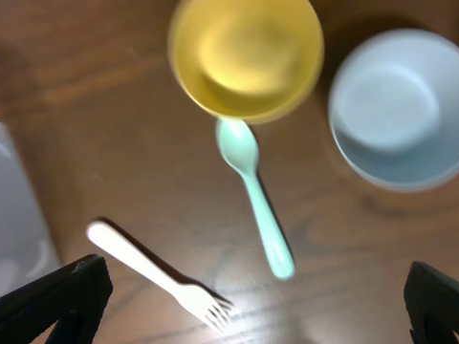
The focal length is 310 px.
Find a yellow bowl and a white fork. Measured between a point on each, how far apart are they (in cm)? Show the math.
Yellow bowl: at (246, 49), depth ≈ 28.7 cm
White fork: at (205, 306), depth ≈ 29.8 cm
Gap in the image plane ≈ 24.7 cm
Depth gap = 29.8 - 28.7 = 1.1 cm
Distance = √(gap in the image plane² + depth gap²) = √(24.7² + 1.1²) = 24.7 cm
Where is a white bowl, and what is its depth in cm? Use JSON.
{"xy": [409, 118], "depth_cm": 28.3}
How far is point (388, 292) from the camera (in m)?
0.292
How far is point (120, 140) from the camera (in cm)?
29.7
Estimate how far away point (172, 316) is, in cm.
30.2
